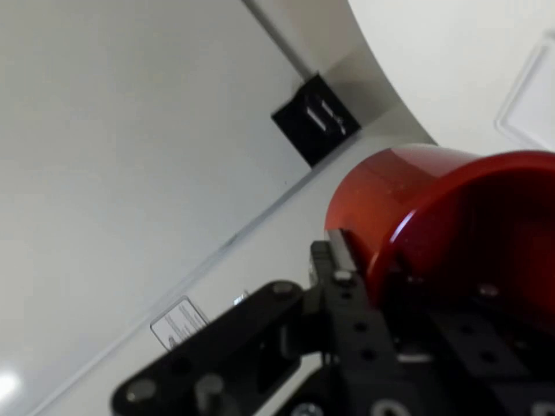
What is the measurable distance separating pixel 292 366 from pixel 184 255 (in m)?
1.226

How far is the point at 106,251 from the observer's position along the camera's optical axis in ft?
4.082

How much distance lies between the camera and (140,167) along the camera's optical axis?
124.3 centimetres

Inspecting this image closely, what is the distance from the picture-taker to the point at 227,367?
3.56 inches

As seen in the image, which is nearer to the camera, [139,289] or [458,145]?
[458,145]

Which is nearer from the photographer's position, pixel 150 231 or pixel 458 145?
pixel 458 145

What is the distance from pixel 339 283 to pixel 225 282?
1258 millimetres

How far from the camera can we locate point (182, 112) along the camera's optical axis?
4.119 feet

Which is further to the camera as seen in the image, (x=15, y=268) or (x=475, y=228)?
(x=15, y=268)

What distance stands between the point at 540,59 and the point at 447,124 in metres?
0.202

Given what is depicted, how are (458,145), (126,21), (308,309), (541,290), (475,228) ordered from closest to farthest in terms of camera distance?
1. (308,309)
2. (541,290)
3. (475,228)
4. (458,145)
5. (126,21)

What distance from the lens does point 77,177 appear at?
1.197m

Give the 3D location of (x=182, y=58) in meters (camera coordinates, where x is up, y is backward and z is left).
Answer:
(0.435, -1.232, 0.275)

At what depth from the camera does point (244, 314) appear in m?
0.107

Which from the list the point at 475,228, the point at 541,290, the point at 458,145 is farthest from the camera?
the point at 458,145

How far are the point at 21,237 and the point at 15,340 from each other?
296 mm

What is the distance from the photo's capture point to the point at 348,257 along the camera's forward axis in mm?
144

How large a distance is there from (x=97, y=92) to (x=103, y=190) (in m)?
0.276

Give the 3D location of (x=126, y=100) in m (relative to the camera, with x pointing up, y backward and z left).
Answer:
(0.308, -1.206, 0.430)

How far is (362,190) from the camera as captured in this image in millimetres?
166

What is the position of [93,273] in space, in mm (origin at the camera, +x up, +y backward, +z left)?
(-191, -1240, 539)

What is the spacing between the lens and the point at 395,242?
0.131 metres

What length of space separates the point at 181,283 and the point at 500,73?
106.1 cm
